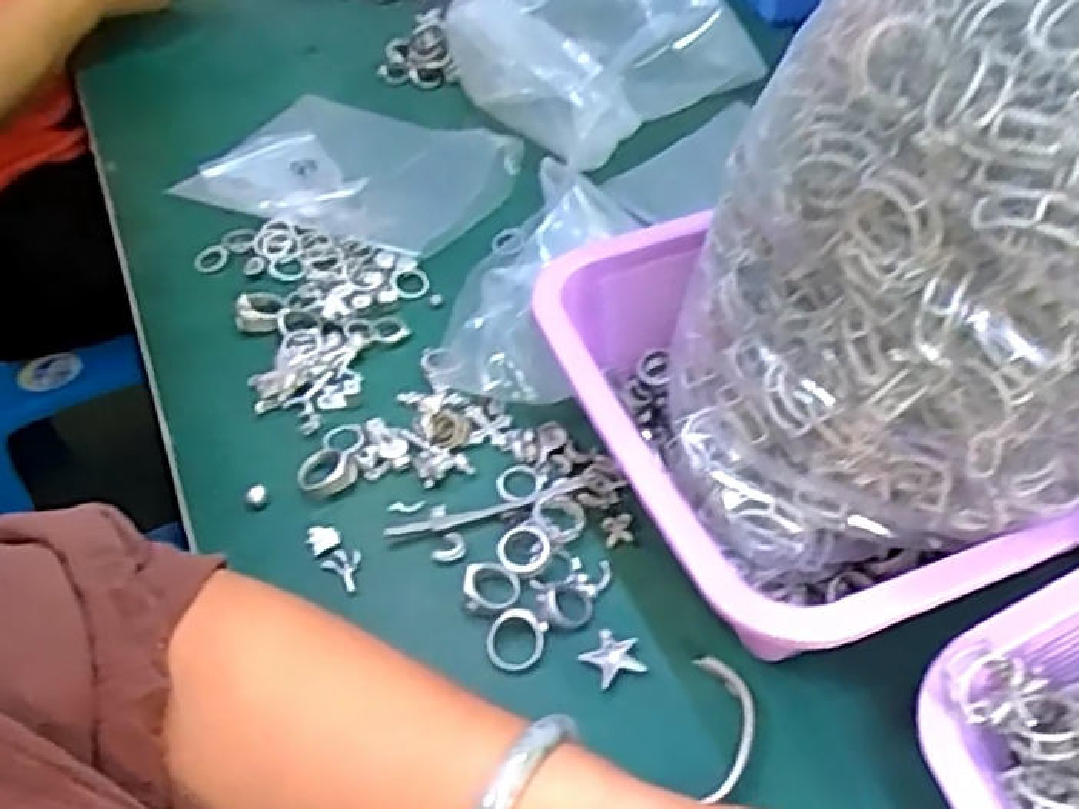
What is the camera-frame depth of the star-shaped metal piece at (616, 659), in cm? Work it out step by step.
Opposite edges: (583, 663), (637, 638)
Actual size parallel to the image plane: about 2.5 cm
Size in pixels = sqrt((637 - 583)^2 + (663 - 638)^2) = 60 px
Focal length: about 950 px
Distance from the camera = focal length * actual size / size in pixels = 950 * 2.5 / 60 = 39.6 cm
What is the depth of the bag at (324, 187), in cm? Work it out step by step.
Opposite edges: (169, 193), (521, 142)
Actual size parallel to the image plane: about 23.5 cm
Size in pixels = sqrt((521 - 169)^2 + (193 - 142)^2) = 356 px
Distance from the camera = focal length * actual size / size in pixels = 950 * 23.5 / 356 = 62.7 cm
